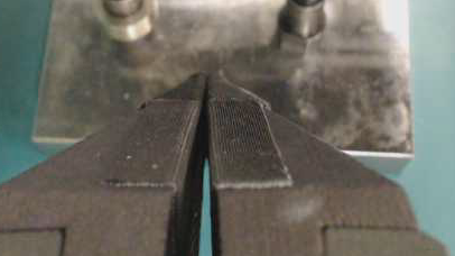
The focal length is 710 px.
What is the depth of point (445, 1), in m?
0.32
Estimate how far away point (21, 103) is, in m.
0.31
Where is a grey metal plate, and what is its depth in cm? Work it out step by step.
Location: (225, 42)
Endpoints: (48, 29), (408, 51)
Size in the image = √((408 − 48)² + (51 − 29)²) = 361 px
True size ≈ 14.7 cm
Depth = focal length × true size / size in the image = 710 × 14.7 / 361 = 28.9 cm
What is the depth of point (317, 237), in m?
0.08
